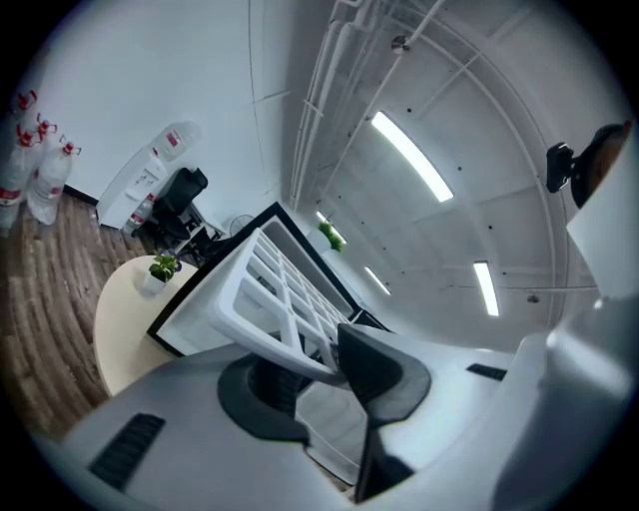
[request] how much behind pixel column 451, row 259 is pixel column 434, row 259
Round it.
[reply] 0.4 meters
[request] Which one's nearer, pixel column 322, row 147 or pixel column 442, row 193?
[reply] pixel column 442, row 193
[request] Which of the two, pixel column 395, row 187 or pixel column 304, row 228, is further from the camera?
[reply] pixel column 304, row 228
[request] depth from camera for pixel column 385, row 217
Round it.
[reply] 3.6 meters
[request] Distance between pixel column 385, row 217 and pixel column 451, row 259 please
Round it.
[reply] 1.9 meters
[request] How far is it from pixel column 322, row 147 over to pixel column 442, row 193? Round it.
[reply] 2.7 meters
